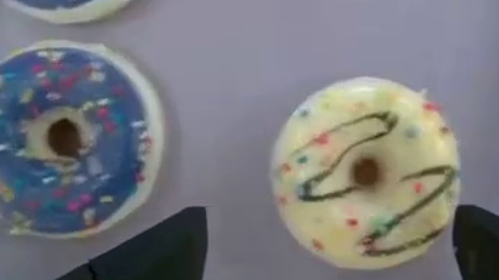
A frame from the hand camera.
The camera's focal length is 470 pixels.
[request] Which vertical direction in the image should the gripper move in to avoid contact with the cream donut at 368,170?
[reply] down
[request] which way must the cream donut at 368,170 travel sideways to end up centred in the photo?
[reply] left
